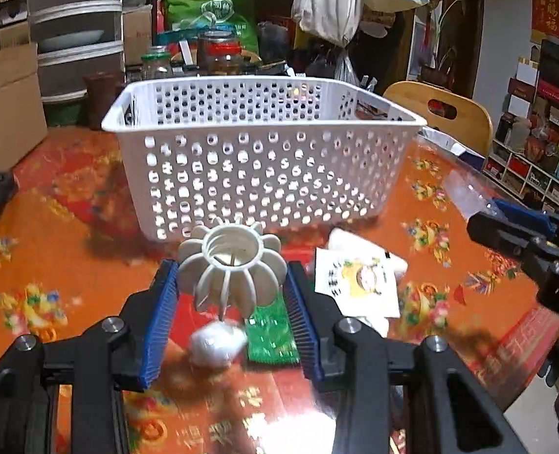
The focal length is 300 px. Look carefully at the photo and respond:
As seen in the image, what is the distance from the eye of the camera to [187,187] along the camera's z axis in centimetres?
23.1

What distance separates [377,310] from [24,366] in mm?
207

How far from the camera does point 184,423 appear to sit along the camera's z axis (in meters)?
0.15

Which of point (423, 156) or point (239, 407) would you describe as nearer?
point (239, 407)

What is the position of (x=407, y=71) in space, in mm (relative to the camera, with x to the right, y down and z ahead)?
(1156, -1267, 2174)

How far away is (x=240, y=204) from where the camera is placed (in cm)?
26.0

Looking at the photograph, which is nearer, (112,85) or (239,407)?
(239,407)

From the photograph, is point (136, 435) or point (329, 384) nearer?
point (329, 384)

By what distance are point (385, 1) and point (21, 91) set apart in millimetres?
1108

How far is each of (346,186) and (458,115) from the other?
75.7cm

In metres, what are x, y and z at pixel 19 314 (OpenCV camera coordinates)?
(-0.212, 0.085, 0.177)

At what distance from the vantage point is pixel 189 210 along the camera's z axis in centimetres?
24.8

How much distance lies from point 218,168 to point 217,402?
6.74 inches

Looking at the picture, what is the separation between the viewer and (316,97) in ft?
1.40

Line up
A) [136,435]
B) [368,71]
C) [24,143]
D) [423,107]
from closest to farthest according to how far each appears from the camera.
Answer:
[136,435]
[24,143]
[423,107]
[368,71]

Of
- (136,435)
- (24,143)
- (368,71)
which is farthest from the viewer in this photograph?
(368,71)

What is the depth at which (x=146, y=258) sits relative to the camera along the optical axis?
10.30 inches

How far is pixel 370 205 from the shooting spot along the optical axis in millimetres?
321

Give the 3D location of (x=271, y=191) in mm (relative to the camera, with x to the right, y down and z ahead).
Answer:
(-7, -30, 257)

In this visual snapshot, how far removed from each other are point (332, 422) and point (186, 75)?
0.66m

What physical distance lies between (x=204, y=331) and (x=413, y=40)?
276.6cm

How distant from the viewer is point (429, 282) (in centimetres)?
27.5

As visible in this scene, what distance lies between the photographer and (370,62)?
44.14 inches
